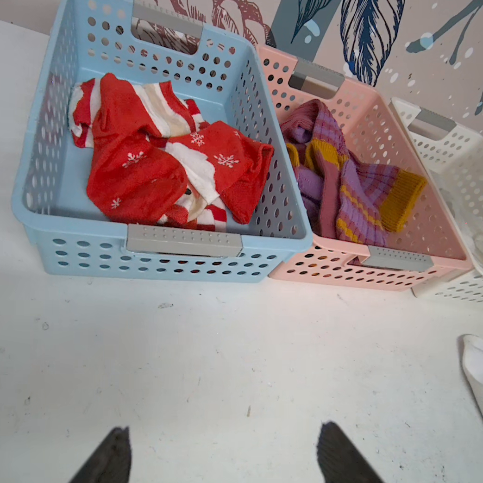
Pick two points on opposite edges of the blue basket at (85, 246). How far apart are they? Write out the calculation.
Physical size ≈ 21.5 cm
Edge pixels: (27, 129), (283, 141)
Apparent size = √((283 − 27)² + (141 − 129)²) = 256 px
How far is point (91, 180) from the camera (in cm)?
28.7
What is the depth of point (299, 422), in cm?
26.4
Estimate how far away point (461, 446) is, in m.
0.311
